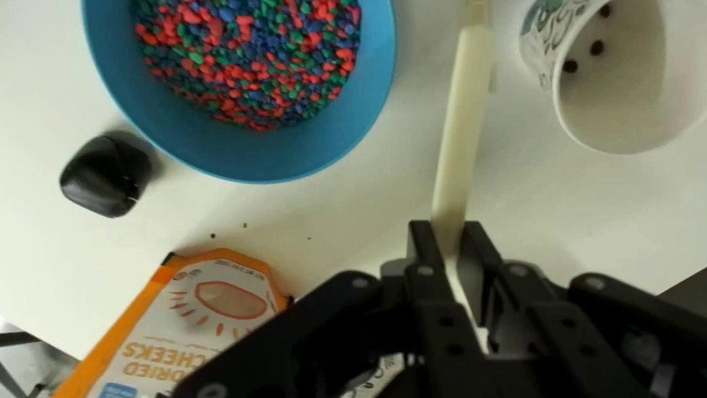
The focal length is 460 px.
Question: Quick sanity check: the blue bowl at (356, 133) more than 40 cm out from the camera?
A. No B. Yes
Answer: A

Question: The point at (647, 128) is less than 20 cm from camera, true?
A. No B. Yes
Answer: A

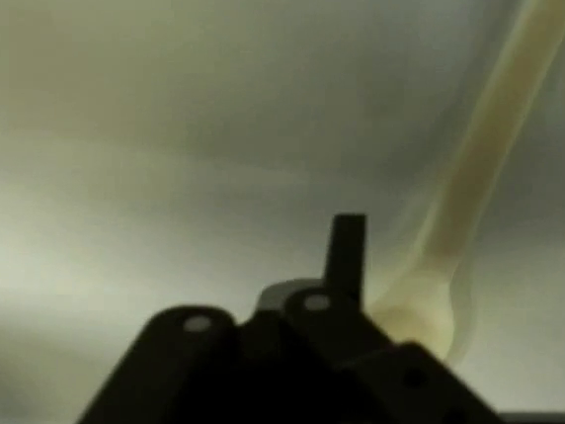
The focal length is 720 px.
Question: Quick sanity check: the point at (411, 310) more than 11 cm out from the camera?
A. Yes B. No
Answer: A

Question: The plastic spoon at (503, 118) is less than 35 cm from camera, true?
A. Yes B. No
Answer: A

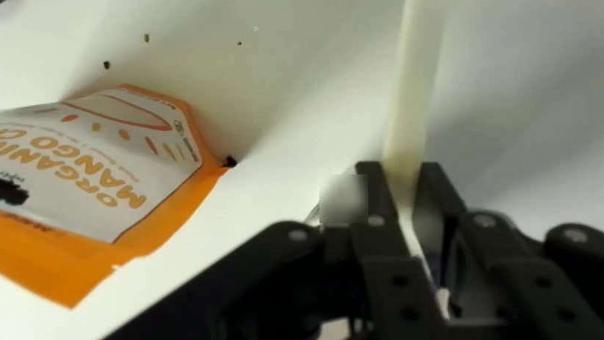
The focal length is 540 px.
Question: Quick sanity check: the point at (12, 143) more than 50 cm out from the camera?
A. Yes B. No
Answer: B

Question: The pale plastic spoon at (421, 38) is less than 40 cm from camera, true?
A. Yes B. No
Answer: A

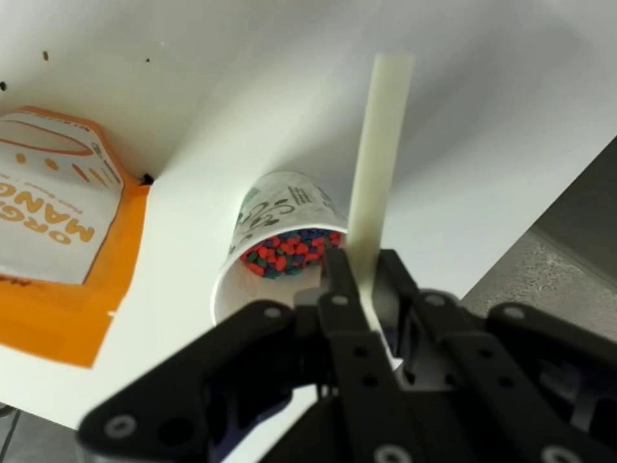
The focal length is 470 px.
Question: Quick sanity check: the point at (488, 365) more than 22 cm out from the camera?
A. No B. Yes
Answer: A

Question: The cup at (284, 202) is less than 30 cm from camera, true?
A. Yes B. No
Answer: A

